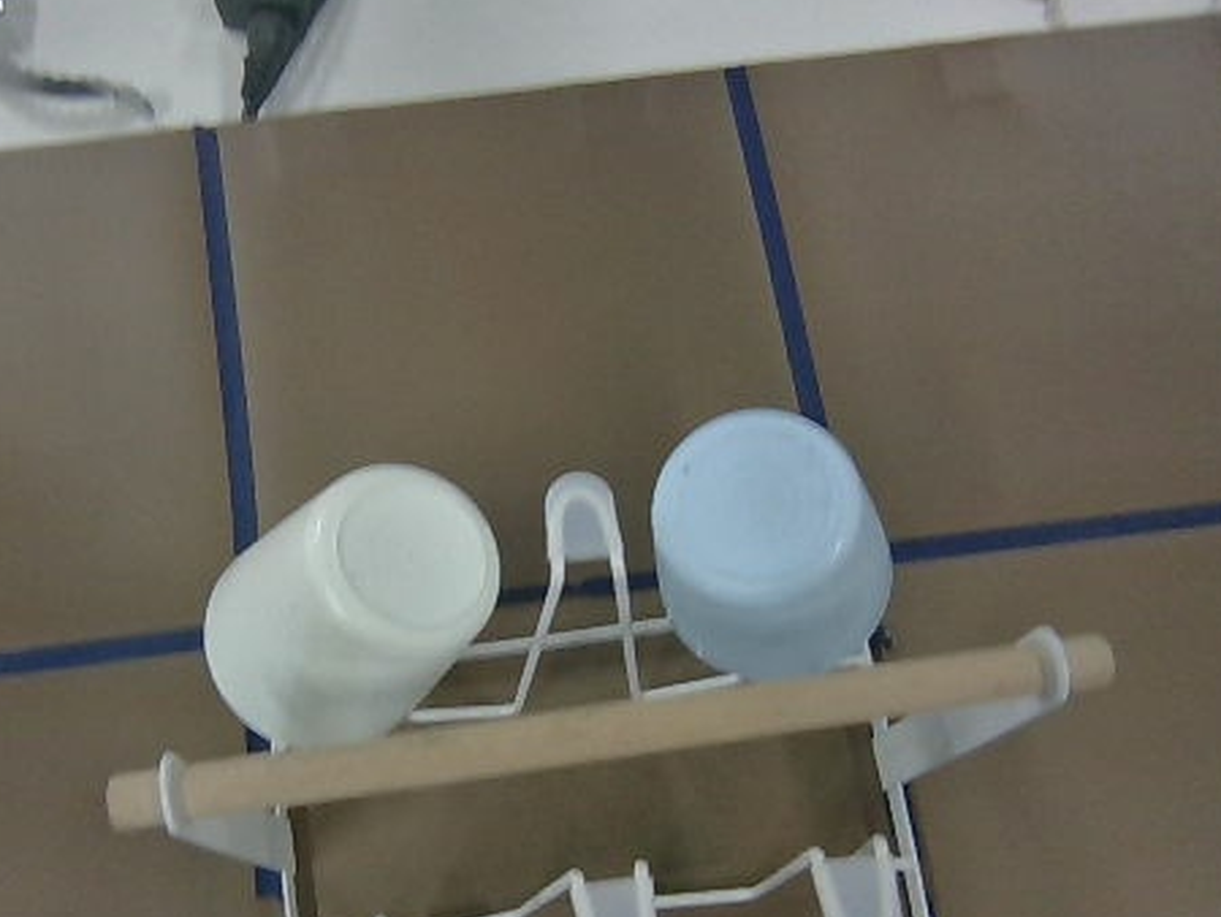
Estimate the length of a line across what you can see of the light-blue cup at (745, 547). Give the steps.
Physical size ≈ 6.3 cm
Endpoints: (658, 562), (880, 525)
Apparent size = √((880 − 658)² + (562 − 525)²) = 225 px
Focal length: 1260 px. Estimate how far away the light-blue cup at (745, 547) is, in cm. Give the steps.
Distance = focal length × physical size ÷ apparent size = 1260 × 6.3 ÷ 225 = 35.3 cm
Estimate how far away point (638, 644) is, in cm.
49.0
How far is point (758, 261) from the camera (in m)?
0.537
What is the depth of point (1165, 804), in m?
0.475
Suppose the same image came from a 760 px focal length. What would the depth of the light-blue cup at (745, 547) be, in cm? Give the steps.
Distance = focal length × physical size ÷ apparent size = 760 × 6.3 ÷ 225 = 21.3 cm
